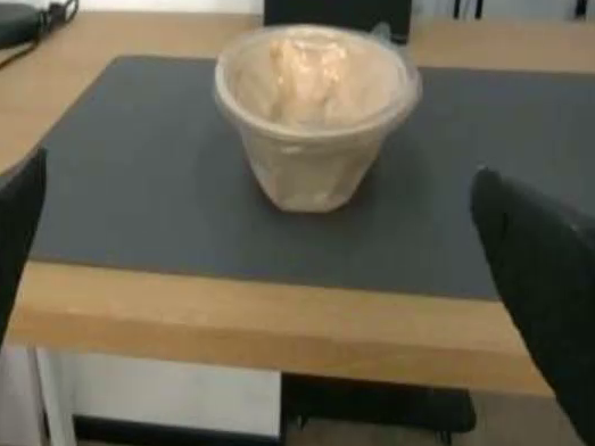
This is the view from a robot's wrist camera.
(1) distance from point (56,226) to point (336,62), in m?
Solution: 0.258 meters.
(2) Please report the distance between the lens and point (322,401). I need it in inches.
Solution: 52.0 inches.
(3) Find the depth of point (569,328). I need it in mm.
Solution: 109 millimeters.
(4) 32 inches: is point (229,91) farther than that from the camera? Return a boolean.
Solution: False
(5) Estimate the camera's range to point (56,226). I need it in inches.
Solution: 14.7 inches.
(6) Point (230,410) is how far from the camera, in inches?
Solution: 48.1 inches.
